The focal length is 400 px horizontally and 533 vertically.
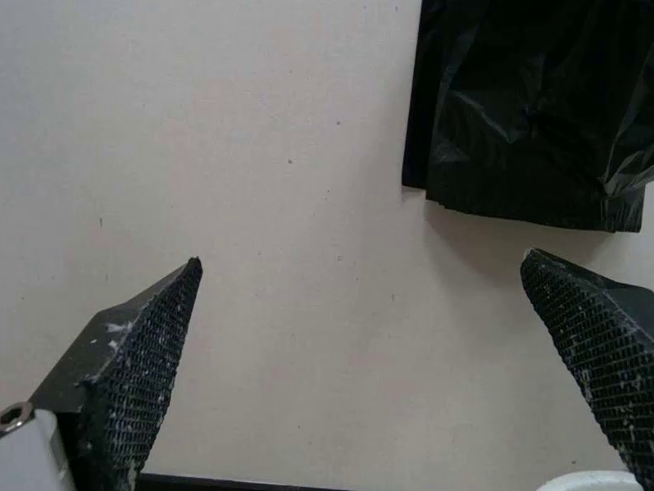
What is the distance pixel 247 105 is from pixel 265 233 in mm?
129

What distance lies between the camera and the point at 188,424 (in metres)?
0.605

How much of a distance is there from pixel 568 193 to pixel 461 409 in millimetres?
274

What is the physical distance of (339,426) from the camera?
593 millimetres

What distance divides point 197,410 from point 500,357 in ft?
1.462

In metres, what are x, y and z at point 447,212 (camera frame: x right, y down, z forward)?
(0.160, -0.033, 0.528)

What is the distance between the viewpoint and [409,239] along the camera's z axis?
53.8cm

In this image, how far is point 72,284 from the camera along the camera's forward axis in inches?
22.60

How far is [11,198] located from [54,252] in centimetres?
7.9

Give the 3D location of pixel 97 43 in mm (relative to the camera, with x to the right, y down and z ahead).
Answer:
(-299, -198, 512)

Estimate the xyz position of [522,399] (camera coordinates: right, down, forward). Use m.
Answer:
(0.281, 0.166, 0.571)

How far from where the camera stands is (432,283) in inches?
21.57

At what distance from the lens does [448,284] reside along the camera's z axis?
1.794ft

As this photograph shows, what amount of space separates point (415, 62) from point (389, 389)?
339 millimetres

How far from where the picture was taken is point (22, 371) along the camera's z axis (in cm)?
60.6

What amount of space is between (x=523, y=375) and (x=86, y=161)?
649mm

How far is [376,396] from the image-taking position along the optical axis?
582 mm

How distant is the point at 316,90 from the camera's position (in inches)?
20.05
